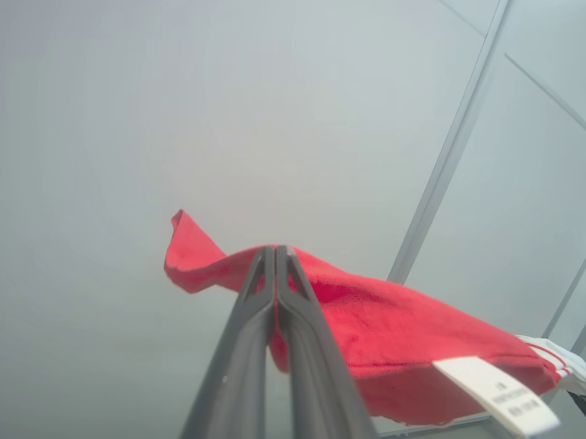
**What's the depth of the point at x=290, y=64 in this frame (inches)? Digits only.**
17.7

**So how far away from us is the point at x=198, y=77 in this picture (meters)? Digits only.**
0.412

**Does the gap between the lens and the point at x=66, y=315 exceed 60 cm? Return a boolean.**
false

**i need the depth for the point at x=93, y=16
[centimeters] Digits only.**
35.2

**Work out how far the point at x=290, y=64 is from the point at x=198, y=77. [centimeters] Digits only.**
13.5

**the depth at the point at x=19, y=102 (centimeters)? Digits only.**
34.5

